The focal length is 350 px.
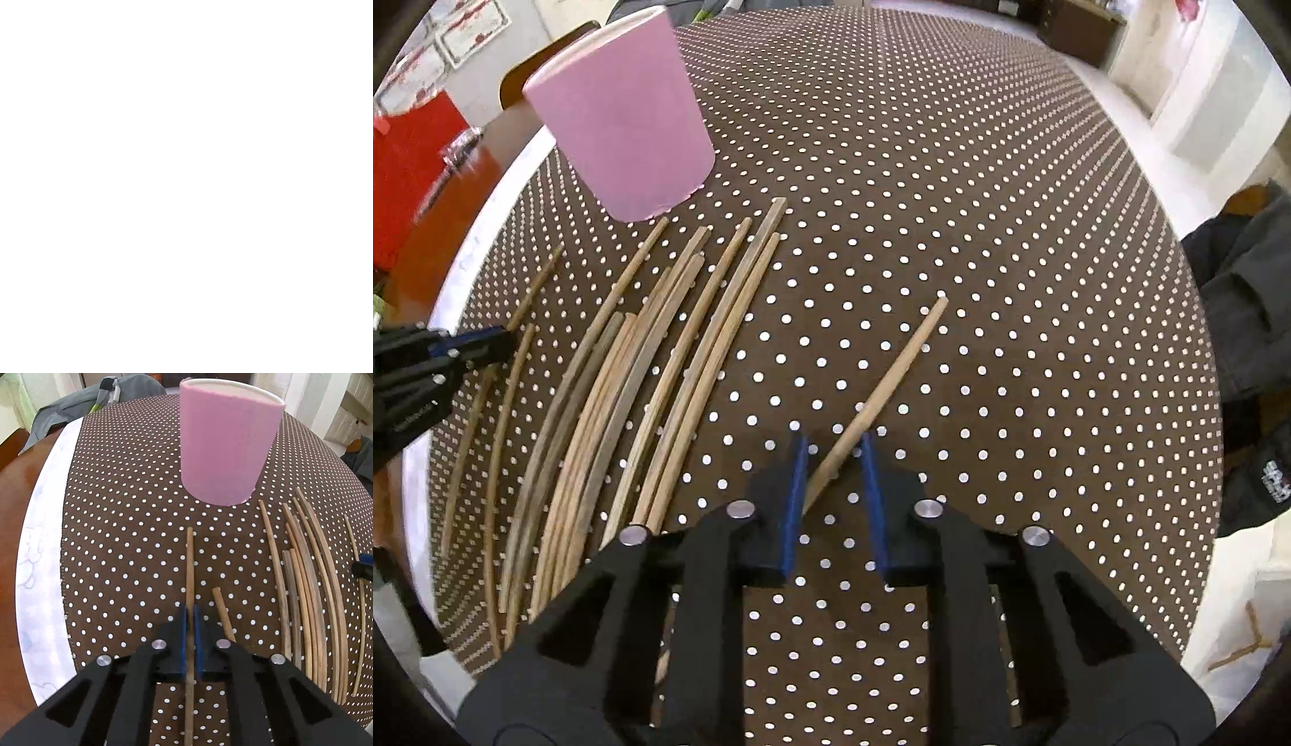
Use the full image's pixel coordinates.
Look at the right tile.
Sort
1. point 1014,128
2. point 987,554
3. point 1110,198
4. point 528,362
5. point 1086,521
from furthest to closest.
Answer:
point 1014,128 > point 1110,198 > point 528,362 > point 1086,521 > point 987,554

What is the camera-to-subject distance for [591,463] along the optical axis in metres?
0.128

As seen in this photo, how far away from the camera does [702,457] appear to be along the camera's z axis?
132 mm

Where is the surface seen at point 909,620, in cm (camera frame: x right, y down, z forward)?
(3.0, 10.2, 10.7)

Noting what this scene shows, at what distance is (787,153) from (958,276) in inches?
4.91

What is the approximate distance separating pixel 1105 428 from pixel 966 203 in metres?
0.138

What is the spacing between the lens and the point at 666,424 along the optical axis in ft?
0.438

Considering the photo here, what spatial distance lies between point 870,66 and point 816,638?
385mm

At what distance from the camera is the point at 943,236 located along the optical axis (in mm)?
165

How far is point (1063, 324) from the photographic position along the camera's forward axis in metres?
0.148

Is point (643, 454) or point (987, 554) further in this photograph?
point (643, 454)

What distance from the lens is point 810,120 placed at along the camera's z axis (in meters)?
0.202

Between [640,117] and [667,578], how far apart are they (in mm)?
178

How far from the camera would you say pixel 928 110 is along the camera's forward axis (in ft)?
0.675

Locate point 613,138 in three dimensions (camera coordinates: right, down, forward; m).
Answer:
(-0.102, -0.102, 0.120)

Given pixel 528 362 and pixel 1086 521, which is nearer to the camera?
pixel 1086 521

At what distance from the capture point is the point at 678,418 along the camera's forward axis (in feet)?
0.439
